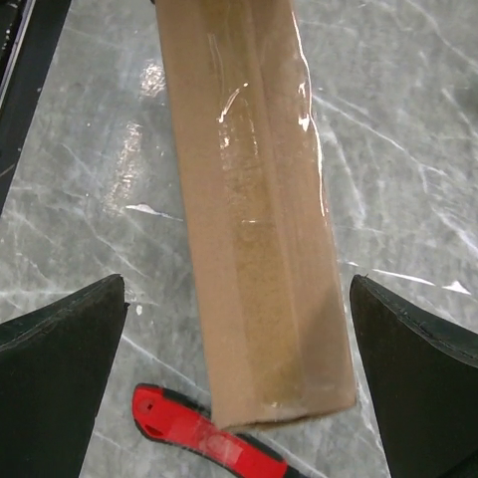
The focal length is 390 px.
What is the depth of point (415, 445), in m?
0.093
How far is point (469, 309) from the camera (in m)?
0.372
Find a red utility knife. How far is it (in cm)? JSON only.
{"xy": [168, 418], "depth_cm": 31.0}
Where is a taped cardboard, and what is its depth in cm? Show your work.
Pixel: (248, 146)
Endpoints: (186, 217), (325, 198)
Apparent span = √((325 − 186)² + (217 − 198)²) = 140 px
True span ≈ 5.8 cm
Depth = focal length × true span ÷ apparent span = 390 × 5.8 ÷ 140 = 16.2 cm
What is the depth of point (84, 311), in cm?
11.4
